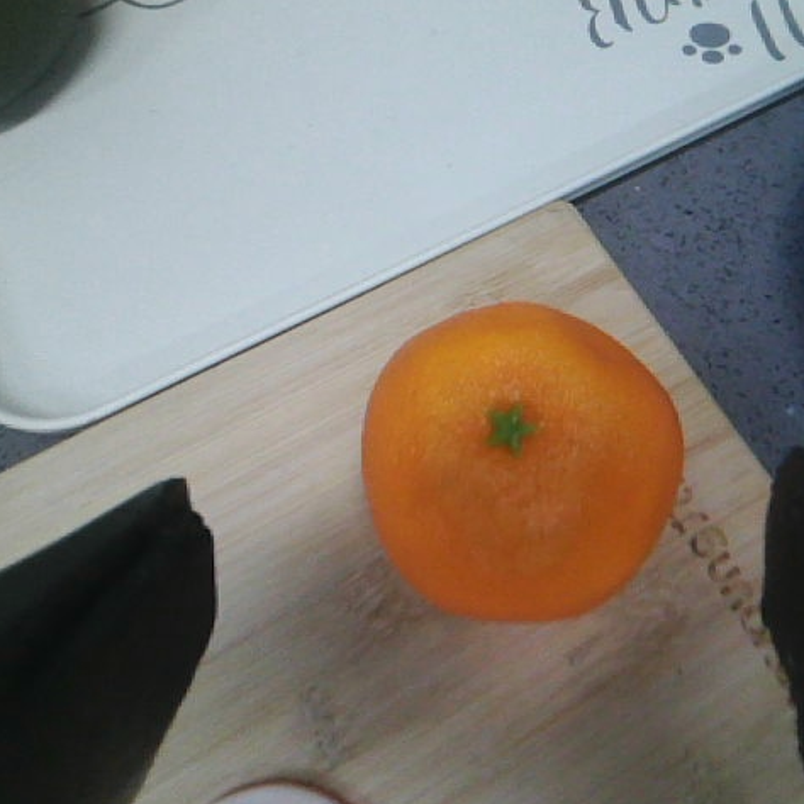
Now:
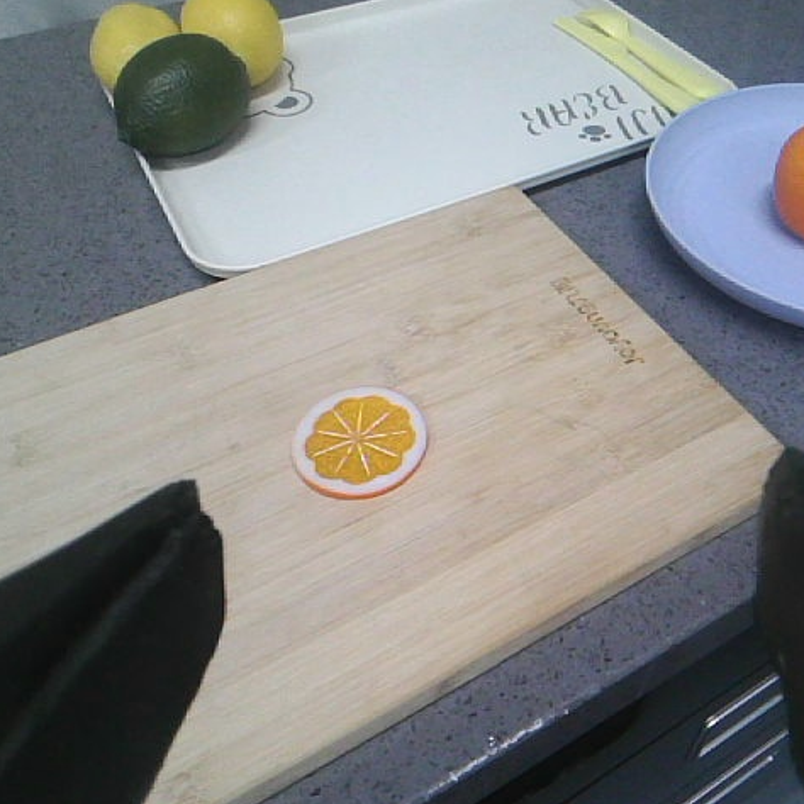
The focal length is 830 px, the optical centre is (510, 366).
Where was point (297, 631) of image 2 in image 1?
out of view
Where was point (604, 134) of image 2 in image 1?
[729, 46]
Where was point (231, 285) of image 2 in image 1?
[38, 475]
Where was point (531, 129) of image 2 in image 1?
[596, 34]
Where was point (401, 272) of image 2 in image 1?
[350, 431]
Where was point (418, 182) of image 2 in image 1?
[385, 174]
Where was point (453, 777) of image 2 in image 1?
out of view
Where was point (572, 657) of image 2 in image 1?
out of view
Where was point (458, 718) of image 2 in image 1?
out of view
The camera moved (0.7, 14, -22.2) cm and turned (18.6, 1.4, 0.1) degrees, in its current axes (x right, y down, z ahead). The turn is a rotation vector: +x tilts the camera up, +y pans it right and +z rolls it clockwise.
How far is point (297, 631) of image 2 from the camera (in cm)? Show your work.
Same point in image 1: out of view, so can't triangulate
Depth by eye: about 30.1 cm
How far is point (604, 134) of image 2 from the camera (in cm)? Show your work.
Same point in image 1: (729, 46)
Lens distortion: small
Without the rotation = (729, 46) rotated by (-18.6, -1.4, -0.1) degrees = (693, 331)
Disparity in y = 331 - 134 = 197 px
Pixels from centre = 331 - 366 = -35 px
Depth = (focal length * move down - pixels from centre * move ahead) / disparity = (830 * 14 - (-35) * (-22.2)) / 197 = (11620 - 777) / 197 = 10843 / 197 = 55.0 cm
